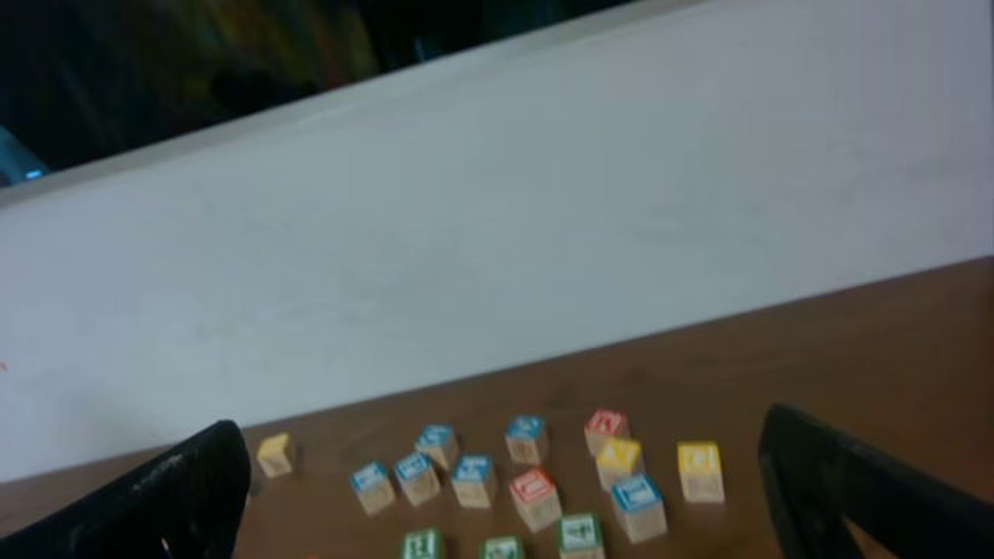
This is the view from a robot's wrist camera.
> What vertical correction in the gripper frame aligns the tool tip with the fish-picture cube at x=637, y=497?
Down: 23.4cm.
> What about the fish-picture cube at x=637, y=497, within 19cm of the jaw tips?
No.
